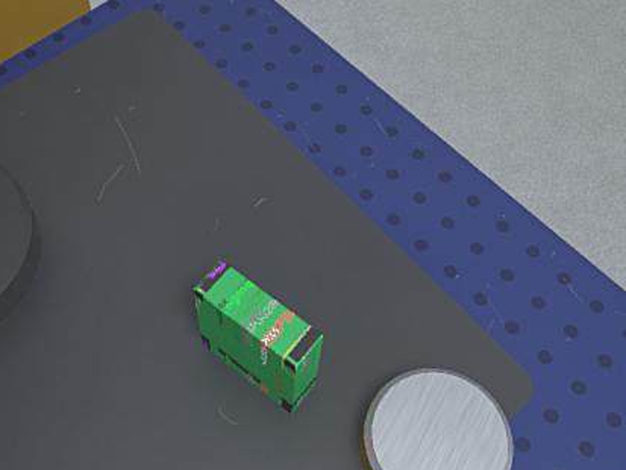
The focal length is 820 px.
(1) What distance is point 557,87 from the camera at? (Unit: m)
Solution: ~1.816 m
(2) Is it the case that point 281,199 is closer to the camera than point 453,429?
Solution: no
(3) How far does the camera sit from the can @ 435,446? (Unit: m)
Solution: ~0.470 m
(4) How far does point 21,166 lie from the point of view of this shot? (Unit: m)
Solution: ~0.588 m
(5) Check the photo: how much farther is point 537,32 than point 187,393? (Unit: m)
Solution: ~1.379 m
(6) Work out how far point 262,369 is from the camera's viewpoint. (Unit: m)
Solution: ~0.479 m
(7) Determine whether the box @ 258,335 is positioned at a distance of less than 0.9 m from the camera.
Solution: yes
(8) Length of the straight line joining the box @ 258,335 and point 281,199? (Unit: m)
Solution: ~0.163 m
